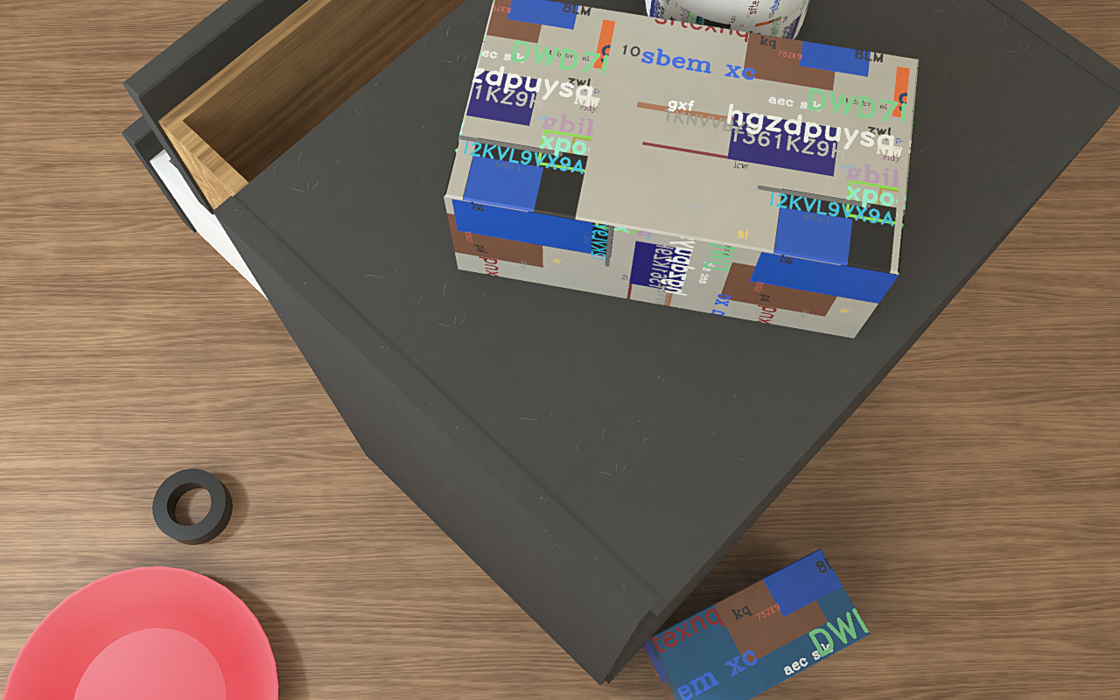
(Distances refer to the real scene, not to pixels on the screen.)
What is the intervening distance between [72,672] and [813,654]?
50.9 centimetres

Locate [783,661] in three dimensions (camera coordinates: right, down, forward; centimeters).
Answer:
(14.3, 19.8, 71.0)

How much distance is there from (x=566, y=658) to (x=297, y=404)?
0.279 metres

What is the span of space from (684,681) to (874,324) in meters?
0.341

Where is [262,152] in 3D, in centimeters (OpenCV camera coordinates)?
(-15.7, -10.4, 58.8)

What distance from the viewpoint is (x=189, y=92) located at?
52.3cm

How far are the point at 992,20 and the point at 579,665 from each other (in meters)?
0.503

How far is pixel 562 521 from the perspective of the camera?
0.421 meters

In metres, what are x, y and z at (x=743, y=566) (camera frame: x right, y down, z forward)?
(0.134, 0.158, 0.813)

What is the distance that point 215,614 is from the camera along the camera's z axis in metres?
0.786

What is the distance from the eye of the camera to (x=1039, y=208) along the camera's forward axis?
35.98 inches

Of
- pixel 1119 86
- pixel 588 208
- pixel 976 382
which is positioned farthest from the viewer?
pixel 976 382

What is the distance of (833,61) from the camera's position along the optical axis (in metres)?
0.417

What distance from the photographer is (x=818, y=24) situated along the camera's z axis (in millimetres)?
499

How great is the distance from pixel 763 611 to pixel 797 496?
5.24 inches

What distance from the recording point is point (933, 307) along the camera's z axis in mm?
452

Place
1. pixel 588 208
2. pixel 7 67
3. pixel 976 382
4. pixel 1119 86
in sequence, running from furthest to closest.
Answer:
pixel 7 67 → pixel 976 382 → pixel 1119 86 → pixel 588 208

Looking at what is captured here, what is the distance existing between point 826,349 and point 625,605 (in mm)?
130

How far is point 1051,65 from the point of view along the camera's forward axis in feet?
1.614

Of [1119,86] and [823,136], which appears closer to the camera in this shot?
[823,136]

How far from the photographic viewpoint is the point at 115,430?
847mm

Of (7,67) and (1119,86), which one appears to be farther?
(7,67)

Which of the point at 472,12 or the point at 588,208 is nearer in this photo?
the point at 588,208
